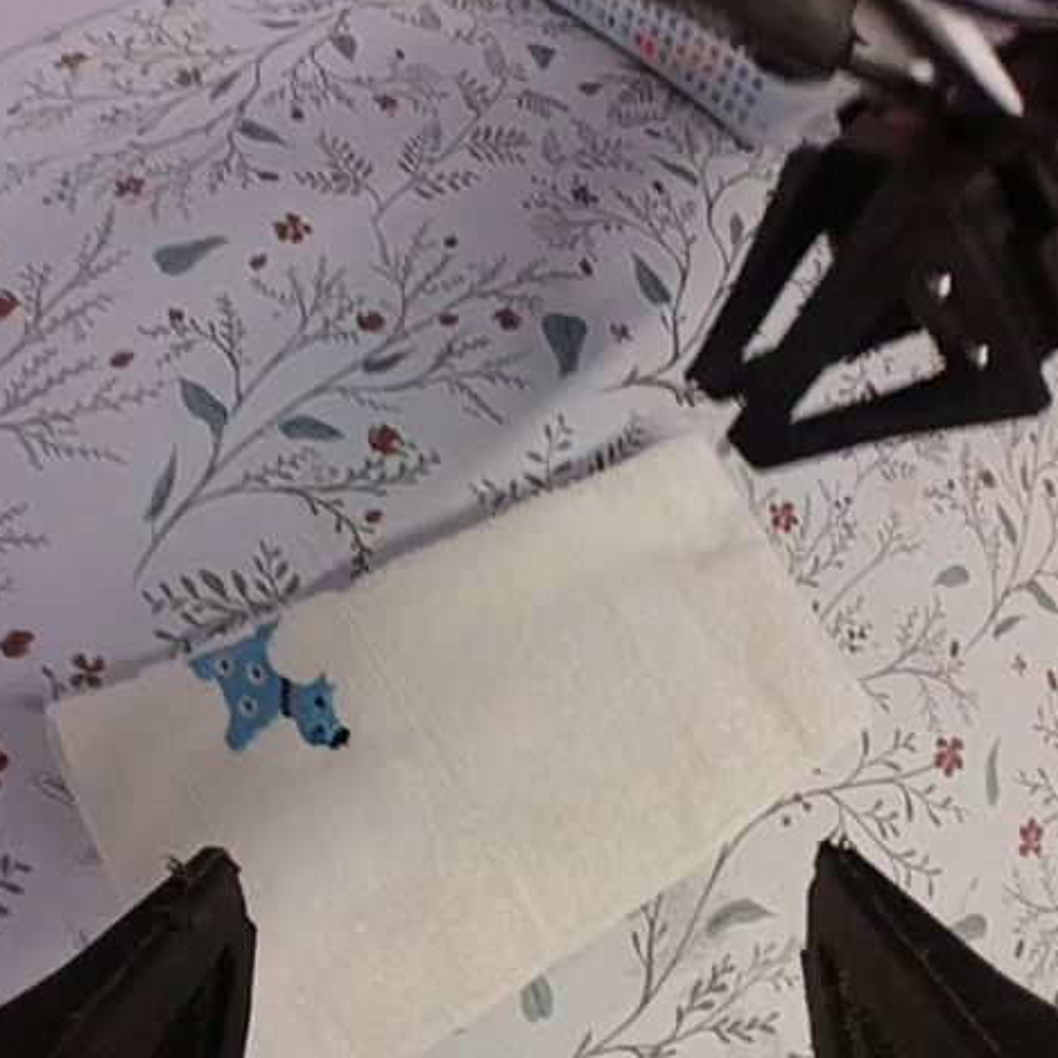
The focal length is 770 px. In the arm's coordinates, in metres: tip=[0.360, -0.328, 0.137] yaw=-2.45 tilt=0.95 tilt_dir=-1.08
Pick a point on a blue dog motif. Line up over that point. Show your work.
Blue dog motif: pixel (256, 695)
Spot straight below the gripper: (414, 883)
Offset right in the picture ≈ -0.049 m
Offset up in the picture ≈ 0.051 m
Picture right, in the arm's axes = (cos(yaw), sin(yaw)) = (cos(-2.45), sin(-2.45)) = (-0.770, -0.638)
Picture up, in the arm's axes = (-sin(yaw), cos(yaw)) = (0.638, -0.770)
Move = offset right × picture right + offset up × picture up = -0.049 × (-0.770, -0.638) + 0.051 × (0.638, -0.770) = (0.070, -0.008) m
New position = tip + move = (0.360, -0.328) + (0.070, -0.008) = (0.430, -0.336) m
Length of the move = √(0.070² + (-0.008)²) = 0.070 m
Already lined up (within 0.02 m)? 0.070 ≥ 0.02, so no
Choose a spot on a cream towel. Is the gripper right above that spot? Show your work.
Cream towel: pixel (584, 686)
Spot straight below the gripper: (414, 883)
Offset right in the picture ≈ 0.050 m
Offset up in the picture ≈ 0.061 m
Picture right, in the arm's axes = (cos(yaw), sin(yaw)) = (cos(-2.45), sin(-2.45)) = (-0.770, -0.638)
Picture up, in the arm's axes = (-sin(yaw), cos(yaw)) = (0.638, -0.770)
Move = offset right × picture right + offset up × picture up = 0.050 × (-0.770, -0.638) + 0.061 × (0.638, -0.770) = (0.000, -0.079) m
New position = tip + move = (0.360, -0.328) + (0.000, -0.079) = (0.360, -0.407) m
Length of the move = √(0.000² + (-0.079)²) = 0.079 m
Lined up (within 0.02 m)? 0.079 ≥ 0.02, so no
